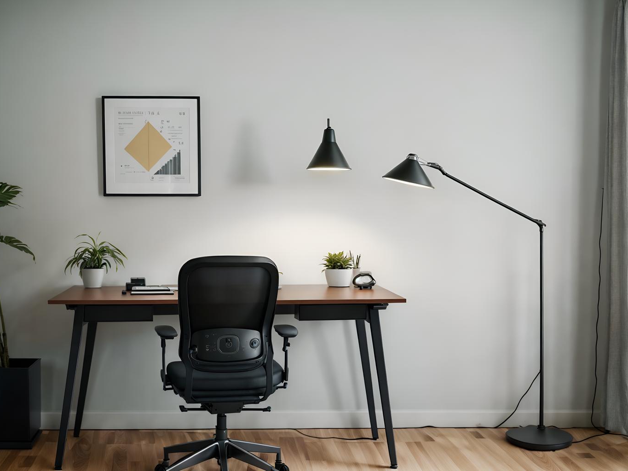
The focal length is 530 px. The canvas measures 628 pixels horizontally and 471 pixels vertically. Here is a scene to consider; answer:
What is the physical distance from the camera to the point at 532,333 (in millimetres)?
3165

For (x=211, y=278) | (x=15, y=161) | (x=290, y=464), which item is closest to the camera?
(x=211, y=278)

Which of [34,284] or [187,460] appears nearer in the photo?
[187,460]

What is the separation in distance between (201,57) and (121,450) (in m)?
2.19

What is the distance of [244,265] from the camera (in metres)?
2.17

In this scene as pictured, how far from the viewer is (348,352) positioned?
3142 mm

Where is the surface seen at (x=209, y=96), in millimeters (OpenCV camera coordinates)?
(-609, -808, 3098)

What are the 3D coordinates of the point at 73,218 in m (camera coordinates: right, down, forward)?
(-1.38, -0.10, 3.08)

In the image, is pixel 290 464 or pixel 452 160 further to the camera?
pixel 452 160

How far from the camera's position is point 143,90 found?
3.08 metres

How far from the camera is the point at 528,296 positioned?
3.16 metres

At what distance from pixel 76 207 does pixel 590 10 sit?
324 cm

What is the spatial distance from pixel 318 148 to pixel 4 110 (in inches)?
70.7

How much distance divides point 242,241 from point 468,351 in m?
1.50

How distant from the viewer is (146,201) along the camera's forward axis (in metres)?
3.10

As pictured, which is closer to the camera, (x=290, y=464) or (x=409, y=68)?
(x=290, y=464)

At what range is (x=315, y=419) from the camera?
3102 millimetres

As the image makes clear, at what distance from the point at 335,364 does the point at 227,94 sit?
1.70m

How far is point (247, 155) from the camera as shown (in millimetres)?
3114

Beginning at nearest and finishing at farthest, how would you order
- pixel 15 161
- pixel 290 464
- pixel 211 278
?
1. pixel 211 278
2. pixel 290 464
3. pixel 15 161

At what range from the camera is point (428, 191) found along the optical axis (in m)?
3.14

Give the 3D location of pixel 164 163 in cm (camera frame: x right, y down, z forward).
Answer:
(-86, -42, 308)

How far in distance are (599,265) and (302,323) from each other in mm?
1810
